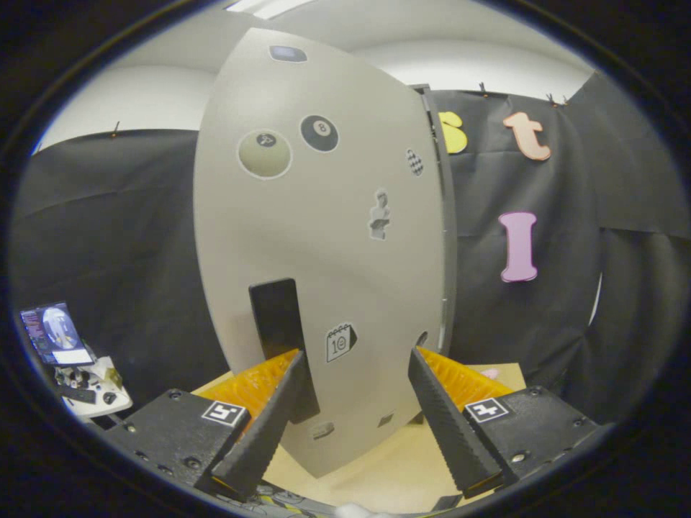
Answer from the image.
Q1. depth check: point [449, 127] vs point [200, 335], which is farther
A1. Point [200, 335]

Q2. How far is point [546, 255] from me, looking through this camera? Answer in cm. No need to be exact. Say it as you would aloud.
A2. Sixty-three centimetres

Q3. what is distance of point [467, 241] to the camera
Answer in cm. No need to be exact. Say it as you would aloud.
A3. Seventy-six centimetres

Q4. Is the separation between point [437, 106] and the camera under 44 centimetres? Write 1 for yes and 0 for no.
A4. 0

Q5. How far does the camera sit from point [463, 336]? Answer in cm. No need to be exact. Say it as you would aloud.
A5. Eighty-one centimetres

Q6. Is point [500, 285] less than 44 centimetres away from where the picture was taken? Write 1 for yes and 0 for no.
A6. 0

